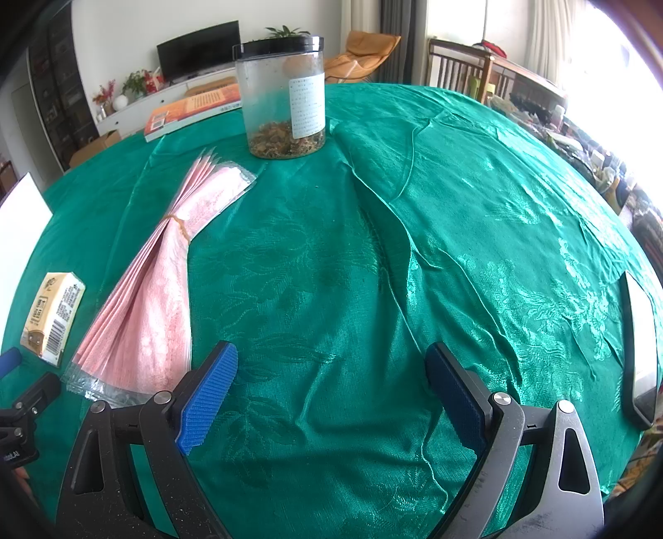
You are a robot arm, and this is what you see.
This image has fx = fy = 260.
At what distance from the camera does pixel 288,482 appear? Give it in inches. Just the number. 3.1
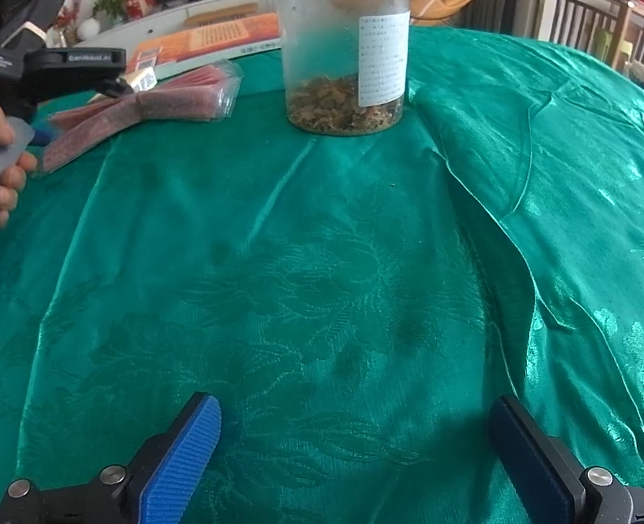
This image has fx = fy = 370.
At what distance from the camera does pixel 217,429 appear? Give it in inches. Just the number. 4.1
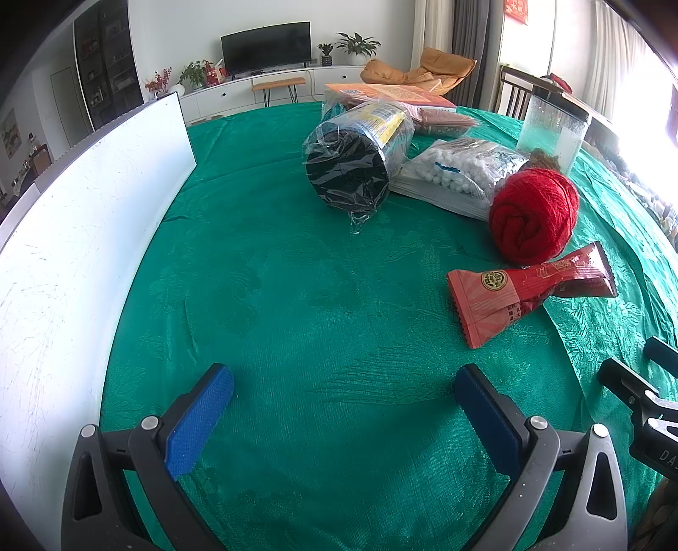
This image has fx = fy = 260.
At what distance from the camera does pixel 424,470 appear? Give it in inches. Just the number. 3.3
